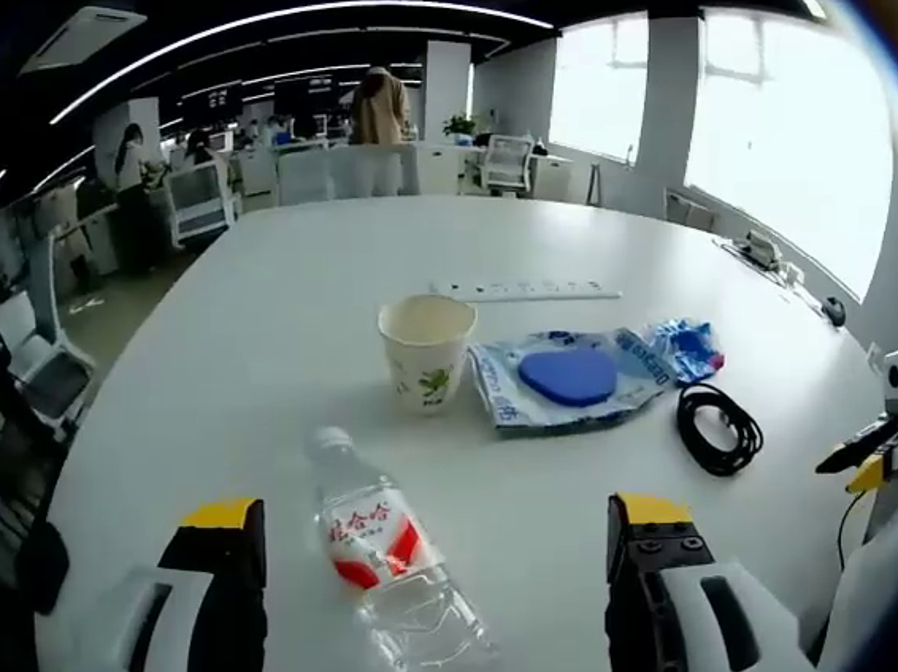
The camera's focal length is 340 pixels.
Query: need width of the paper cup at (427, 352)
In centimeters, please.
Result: 6.2 cm
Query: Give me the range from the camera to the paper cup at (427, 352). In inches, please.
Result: 8.7 in
